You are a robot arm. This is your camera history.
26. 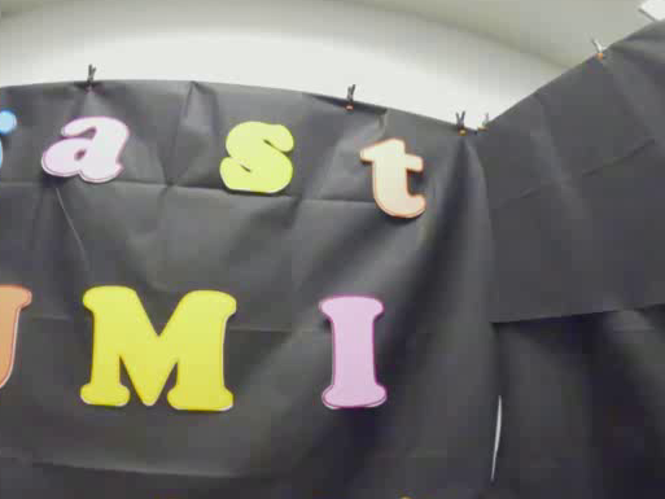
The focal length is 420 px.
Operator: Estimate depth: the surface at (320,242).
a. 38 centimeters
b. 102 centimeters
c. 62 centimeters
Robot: b. 102 centimeters
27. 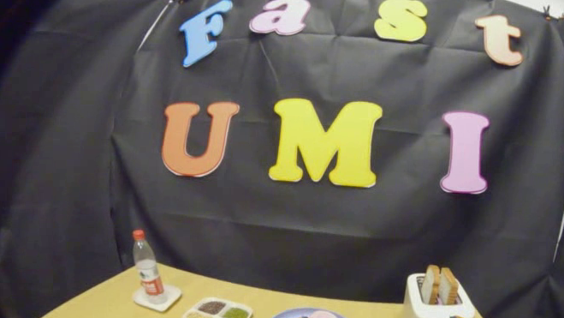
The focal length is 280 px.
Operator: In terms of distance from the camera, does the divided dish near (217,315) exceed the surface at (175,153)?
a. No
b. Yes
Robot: a. No
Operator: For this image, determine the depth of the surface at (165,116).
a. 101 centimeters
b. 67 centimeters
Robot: a. 101 centimeters
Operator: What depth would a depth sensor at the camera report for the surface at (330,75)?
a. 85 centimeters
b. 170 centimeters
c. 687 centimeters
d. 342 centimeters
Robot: a. 85 centimeters
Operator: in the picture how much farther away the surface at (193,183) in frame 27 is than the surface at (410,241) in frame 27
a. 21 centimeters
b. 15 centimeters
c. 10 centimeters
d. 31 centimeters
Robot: a. 21 centimeters
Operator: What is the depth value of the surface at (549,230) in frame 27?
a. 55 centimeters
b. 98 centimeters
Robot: a. 55 centimeters
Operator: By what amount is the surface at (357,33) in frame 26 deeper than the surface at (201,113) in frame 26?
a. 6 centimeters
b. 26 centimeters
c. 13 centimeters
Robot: b. 26 centimeters
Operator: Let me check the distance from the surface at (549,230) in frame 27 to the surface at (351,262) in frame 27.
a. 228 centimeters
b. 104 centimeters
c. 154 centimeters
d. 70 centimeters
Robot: d. 70 centimeters
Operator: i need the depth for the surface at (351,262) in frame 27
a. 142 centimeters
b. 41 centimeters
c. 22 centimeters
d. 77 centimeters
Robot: d. 77 centimeters
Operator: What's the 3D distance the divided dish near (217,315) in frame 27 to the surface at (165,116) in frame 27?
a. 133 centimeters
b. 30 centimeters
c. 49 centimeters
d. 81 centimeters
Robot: d. 81 centimeters
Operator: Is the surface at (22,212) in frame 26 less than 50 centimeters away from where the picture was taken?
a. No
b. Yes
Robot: a. No
